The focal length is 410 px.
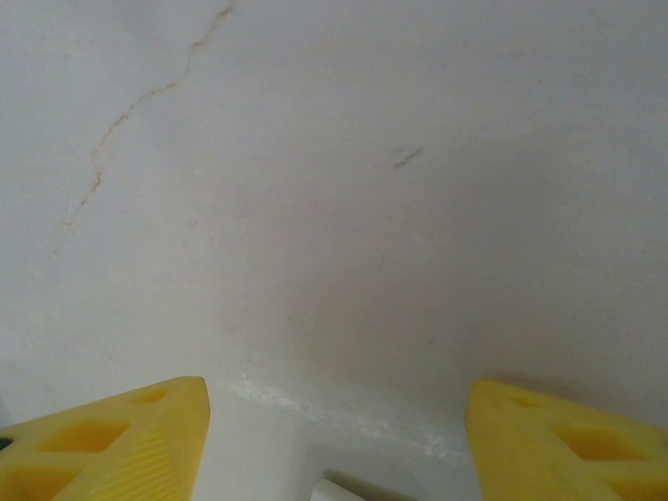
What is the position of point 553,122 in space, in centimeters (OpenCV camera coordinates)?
(4.5, -2.6, 8.3)

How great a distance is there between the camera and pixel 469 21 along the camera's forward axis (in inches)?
3.37

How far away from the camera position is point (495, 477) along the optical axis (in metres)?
0.08

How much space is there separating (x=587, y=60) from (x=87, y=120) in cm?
13.1

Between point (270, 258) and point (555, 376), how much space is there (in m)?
0.07

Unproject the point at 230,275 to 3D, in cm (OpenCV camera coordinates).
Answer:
(-2.8, 0.7, 11.3)

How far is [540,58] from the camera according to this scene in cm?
8.2

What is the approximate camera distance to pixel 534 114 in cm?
8.4

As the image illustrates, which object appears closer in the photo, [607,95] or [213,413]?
[607,95]

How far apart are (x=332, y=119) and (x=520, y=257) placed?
0.05 meters

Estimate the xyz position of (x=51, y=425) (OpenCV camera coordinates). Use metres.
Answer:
(-0.047, 0.029, 0.068)

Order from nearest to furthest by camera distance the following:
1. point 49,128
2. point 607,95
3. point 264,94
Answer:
point 607,95 → point 264,94 → point 49,128

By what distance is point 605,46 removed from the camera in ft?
0.26

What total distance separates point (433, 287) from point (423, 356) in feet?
0.06

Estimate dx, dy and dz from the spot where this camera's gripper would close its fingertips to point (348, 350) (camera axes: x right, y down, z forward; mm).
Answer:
(3, -8, 11)

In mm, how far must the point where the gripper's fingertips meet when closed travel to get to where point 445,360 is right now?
27

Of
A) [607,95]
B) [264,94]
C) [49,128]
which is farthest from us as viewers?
[49,128]

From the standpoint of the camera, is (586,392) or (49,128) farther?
(49,128)

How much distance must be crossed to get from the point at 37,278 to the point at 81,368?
3.5 cm

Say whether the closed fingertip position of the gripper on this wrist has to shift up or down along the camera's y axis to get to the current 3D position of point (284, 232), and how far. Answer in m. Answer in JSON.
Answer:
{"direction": "up", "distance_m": 0.038}

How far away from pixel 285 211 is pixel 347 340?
0.04 metres

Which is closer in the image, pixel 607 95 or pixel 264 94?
pixel 607 95

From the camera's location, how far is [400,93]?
0.302 feet

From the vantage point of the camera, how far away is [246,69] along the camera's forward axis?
4.07 inches

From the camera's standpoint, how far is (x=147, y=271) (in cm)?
12.3

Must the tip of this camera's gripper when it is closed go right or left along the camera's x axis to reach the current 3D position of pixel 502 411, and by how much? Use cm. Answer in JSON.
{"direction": "right", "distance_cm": 3.0}

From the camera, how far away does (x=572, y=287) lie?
8.6 cm
